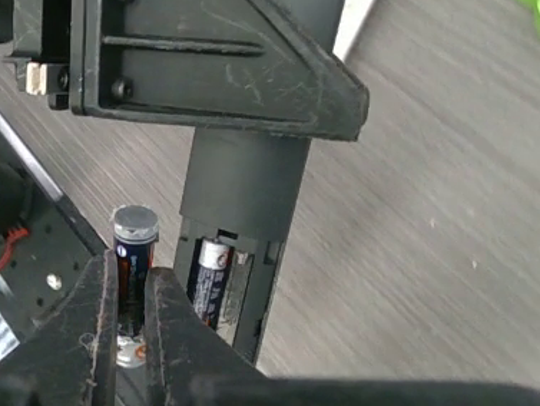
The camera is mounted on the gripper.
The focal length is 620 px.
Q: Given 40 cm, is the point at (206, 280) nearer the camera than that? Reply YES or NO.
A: YES
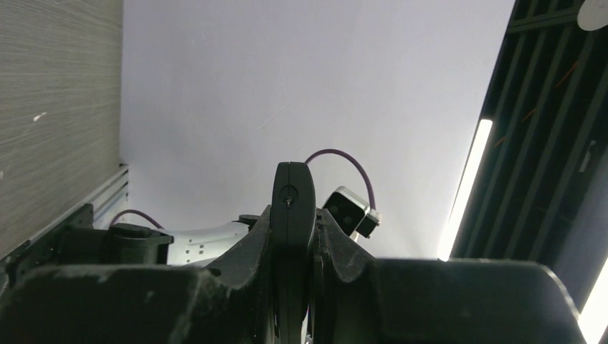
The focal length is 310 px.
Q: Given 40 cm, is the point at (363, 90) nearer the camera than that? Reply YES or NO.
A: NO
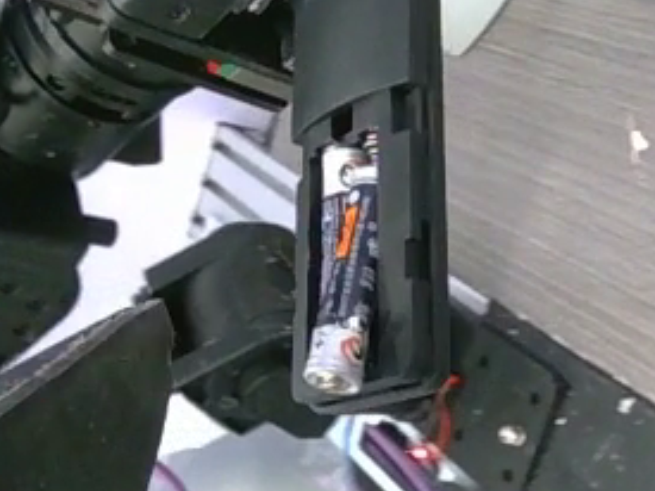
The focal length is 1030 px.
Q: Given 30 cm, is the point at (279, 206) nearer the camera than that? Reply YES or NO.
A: NO
